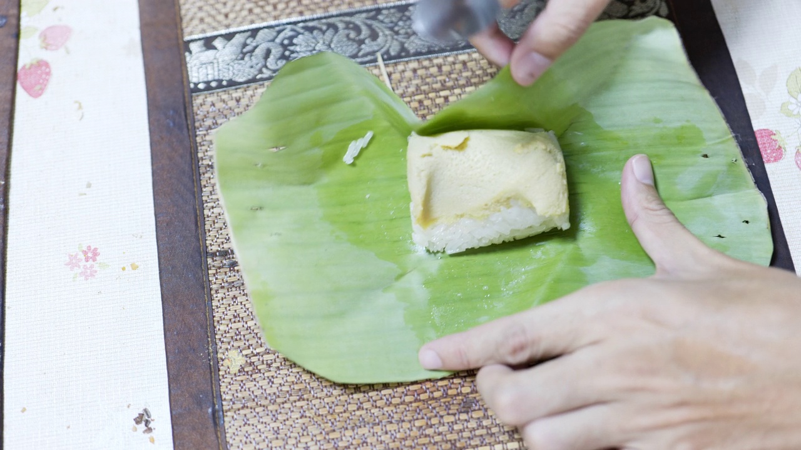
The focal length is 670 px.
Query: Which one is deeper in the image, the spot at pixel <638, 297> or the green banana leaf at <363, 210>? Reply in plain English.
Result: the green banana leaf at <363, 210>
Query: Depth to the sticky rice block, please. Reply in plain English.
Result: About 30.4 centimeters.
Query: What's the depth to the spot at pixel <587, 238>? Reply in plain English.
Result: Its depth is about 31.0 centimeters.
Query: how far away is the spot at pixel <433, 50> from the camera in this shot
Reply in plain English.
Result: 34.6 centimeters.
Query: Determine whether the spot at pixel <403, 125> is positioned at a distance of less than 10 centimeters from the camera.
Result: no
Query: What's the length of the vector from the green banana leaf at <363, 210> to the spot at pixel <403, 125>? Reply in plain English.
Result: My estimate is 4.4 centimeters.
